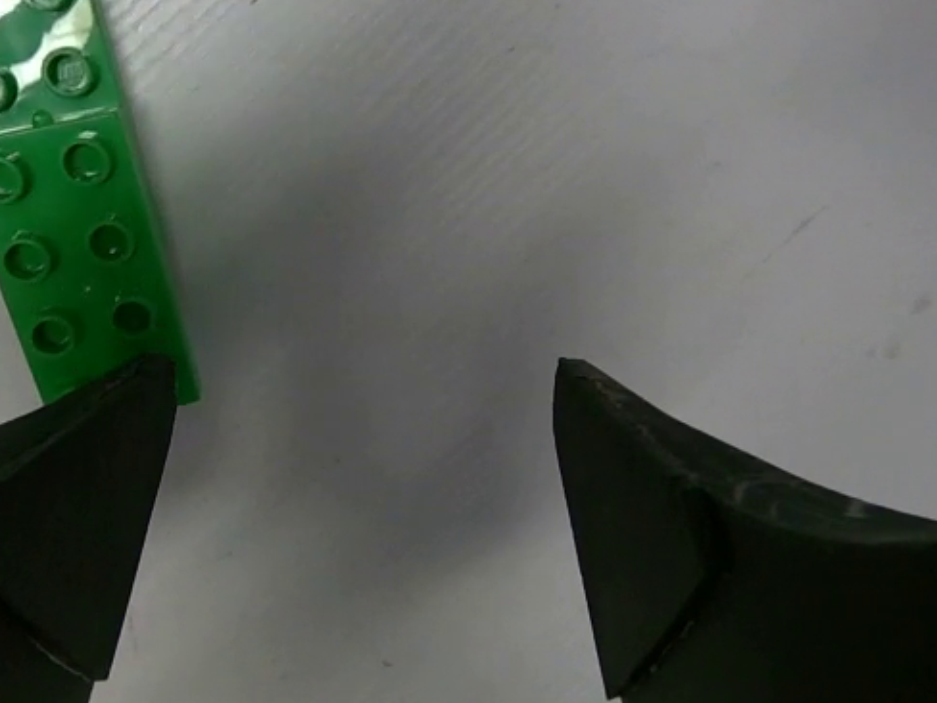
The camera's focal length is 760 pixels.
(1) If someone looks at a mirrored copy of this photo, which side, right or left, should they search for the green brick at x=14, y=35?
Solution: Right.
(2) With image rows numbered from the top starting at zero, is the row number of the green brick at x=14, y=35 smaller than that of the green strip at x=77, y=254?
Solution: Yes.
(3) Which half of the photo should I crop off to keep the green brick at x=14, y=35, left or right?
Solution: Right.
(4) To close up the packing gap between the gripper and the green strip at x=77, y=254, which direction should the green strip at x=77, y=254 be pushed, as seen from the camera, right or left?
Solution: Right.
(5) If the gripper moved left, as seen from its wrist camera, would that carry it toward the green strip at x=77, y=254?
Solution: Yes.
